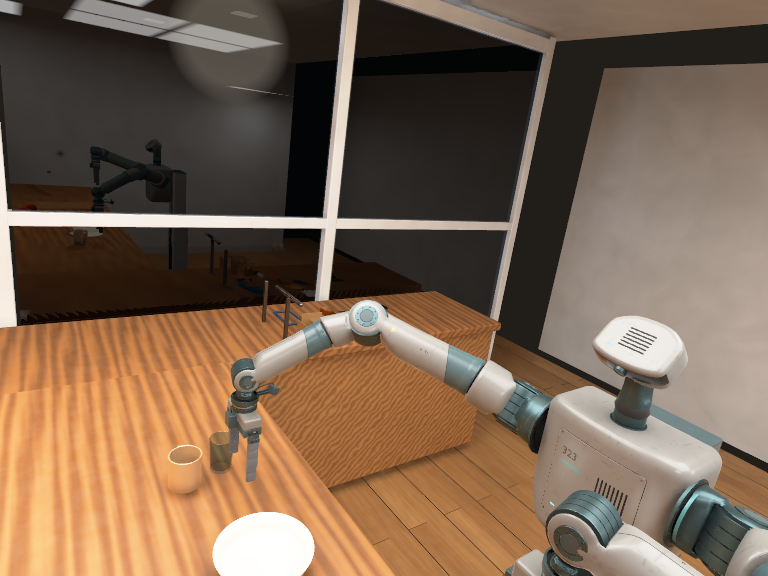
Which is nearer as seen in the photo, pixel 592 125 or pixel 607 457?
pixel 607 457

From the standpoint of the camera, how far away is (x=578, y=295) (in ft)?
15.76

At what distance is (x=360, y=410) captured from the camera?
8.738ft

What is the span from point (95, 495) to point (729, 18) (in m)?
3.50

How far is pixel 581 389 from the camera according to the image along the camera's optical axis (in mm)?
1125

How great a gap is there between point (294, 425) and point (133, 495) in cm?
116.0

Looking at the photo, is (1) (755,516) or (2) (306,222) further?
(2) (306,222)

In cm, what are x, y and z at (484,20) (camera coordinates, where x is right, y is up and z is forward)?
(61.9, 164.7, 311.2)

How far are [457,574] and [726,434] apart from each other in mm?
2733

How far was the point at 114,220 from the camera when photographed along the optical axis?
2297mm

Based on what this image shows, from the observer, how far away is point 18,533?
115.4 centimetres

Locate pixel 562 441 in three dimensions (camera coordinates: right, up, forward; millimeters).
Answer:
(370, -319, 1049)

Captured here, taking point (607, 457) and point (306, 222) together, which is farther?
point (306, 222)

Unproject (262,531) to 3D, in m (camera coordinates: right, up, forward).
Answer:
(-0.293, -0.587, 1.218)

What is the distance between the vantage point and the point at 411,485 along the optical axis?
2.88 metres

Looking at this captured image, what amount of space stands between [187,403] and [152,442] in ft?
0.78

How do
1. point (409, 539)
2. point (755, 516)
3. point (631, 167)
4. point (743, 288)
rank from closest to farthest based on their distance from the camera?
point (755, 516)
point (409, 539)
point (743, 288)
point (631, 167)

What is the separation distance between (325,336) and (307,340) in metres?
0.05

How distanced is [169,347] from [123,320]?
37.8 cm

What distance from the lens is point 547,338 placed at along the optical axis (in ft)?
16.80

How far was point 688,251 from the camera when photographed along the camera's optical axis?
3.98 metres

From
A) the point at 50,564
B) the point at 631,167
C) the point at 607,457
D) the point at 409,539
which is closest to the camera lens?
the point at 607,457

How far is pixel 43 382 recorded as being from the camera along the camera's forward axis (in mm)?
1766
